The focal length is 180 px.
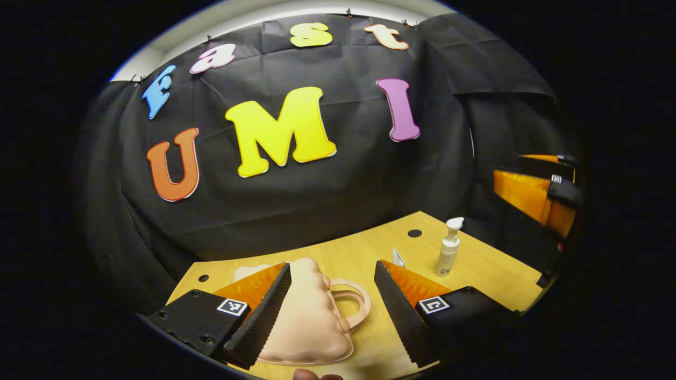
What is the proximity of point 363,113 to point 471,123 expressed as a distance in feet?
1.623

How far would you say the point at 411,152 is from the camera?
604 millimetres

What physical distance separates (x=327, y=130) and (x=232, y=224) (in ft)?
1.609

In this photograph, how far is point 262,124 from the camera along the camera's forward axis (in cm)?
47.5

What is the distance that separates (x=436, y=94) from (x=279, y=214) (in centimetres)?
86.3

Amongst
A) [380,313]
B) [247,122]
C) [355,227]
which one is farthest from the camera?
[355,227]

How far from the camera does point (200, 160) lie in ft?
1.483

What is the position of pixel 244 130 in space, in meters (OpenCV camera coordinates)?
(-0.300, -0.220, 0.465)

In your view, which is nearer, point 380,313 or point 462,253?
point 380,313

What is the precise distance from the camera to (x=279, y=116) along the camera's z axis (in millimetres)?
480

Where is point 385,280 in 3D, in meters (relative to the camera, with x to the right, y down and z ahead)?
(0.035, 0.074, 0.104)

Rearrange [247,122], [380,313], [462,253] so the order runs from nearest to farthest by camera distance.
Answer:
[380,313] → [462,253] → [247,122]

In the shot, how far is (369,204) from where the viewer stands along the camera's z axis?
60.6 cm

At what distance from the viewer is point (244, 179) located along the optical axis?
0.496 meters

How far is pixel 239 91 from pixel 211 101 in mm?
124

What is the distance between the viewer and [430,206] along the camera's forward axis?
664mm

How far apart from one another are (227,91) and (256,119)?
197 mm

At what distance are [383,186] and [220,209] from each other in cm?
58.9

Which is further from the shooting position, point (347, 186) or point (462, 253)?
point (347, 186)

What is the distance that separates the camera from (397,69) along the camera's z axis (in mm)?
529

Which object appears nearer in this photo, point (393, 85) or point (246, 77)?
point (246, 77)

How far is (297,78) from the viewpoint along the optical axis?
464mm

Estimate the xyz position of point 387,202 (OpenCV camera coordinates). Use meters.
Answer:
(0.186, 0.052, 0.624)
